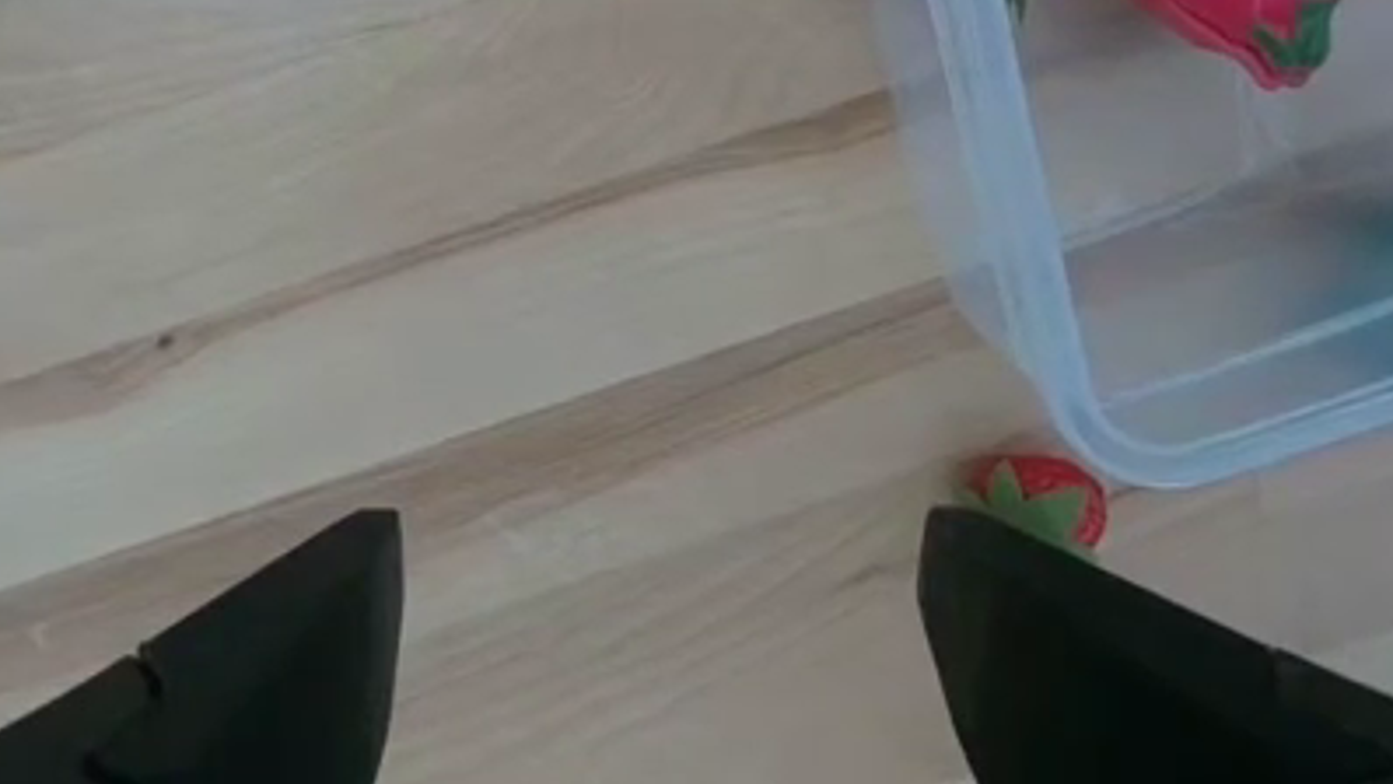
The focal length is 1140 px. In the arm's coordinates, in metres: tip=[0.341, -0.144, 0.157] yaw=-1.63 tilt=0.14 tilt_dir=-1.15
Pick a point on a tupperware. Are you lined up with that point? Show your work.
Tupperware: pixel (1034, 330)
Where the gripper would land: (528, 260)
Offset right in the image ≈ 0.125 m
Offset up in the image ≈ -0.021 m
Image right, in the arm's axes = (cos(yaw), sin(yaw)) = (cos(-1.63), sin(-1.63)) = (-0.059, -0.998)
Image up, in the arm's axes = (-sin(yaw), cos(yaw)) = (0.998, -0.059)
Move = offset right * image right + offset up * image up = 0.125 * (-0.059, -0.998) + (-0.021) * (0.998, -0.059) = (-0.028, -0.124) m
Goal = tip + move = (0.341, -0.144) + (-0.028, -0.124) = (0.313, -0.268) m
Distance to move = sqrt((-0.028)^2 + (-0.124)^2) = 0.127 m
Lined up (within 0.02 m)? 0.127 >= 0.02, so no
